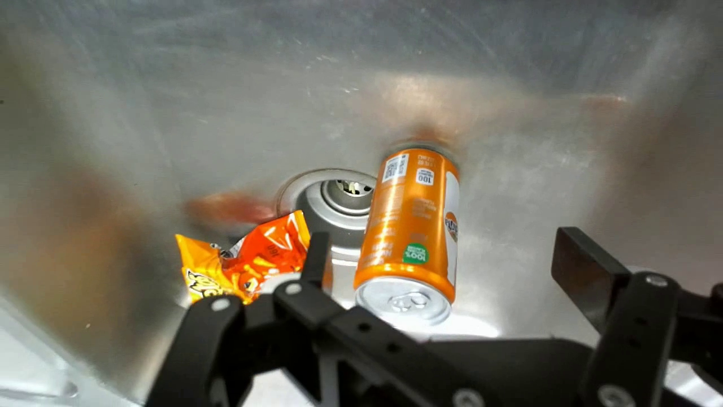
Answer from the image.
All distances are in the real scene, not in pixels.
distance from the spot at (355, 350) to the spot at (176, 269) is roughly 35.4 cm
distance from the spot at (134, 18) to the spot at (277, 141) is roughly 10.8 cm
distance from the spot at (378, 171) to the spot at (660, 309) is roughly 21.3 cm
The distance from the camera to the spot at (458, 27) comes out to 21.6 cm.
